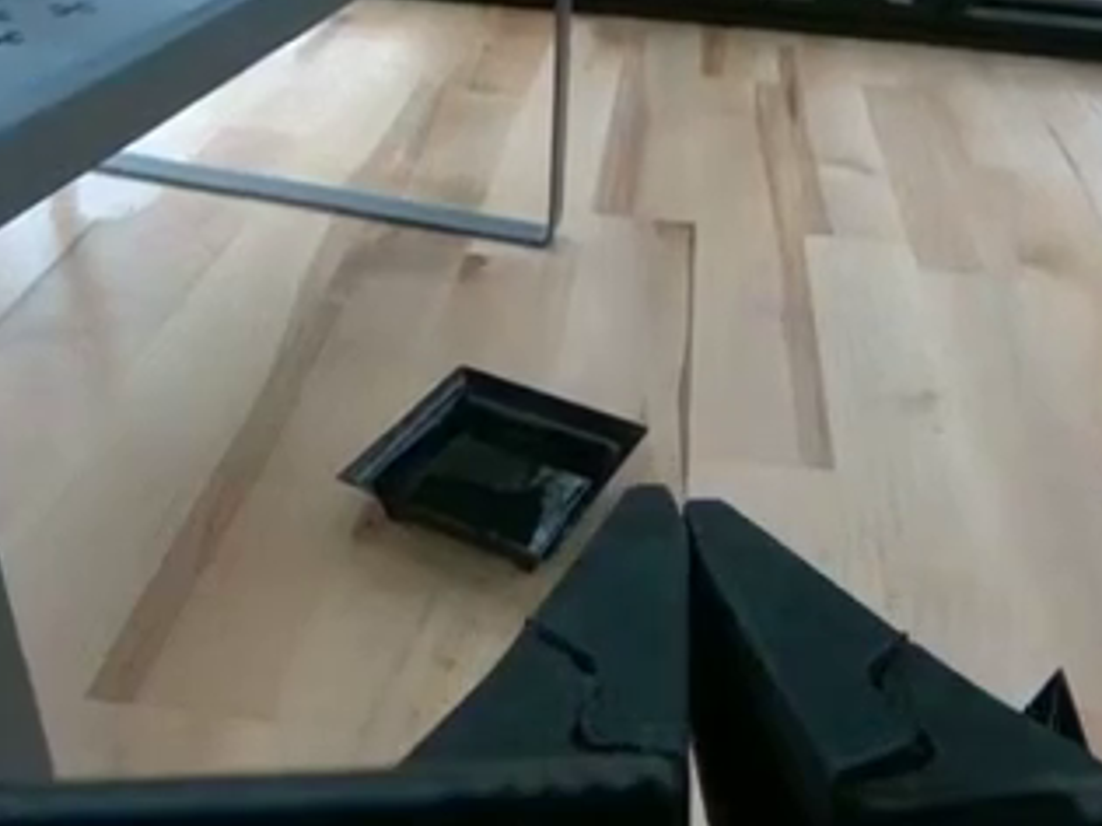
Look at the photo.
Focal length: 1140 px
Input: For a two-finger grasp, how wide is the square black dish at (498, 456)? Tell me briefly.
Output: Looks like 2.4 inches.
Input: How far into the scene is the square black dish at (498, 456), counting from the camera? Tell me briefly.
Output: 12.8 inches.
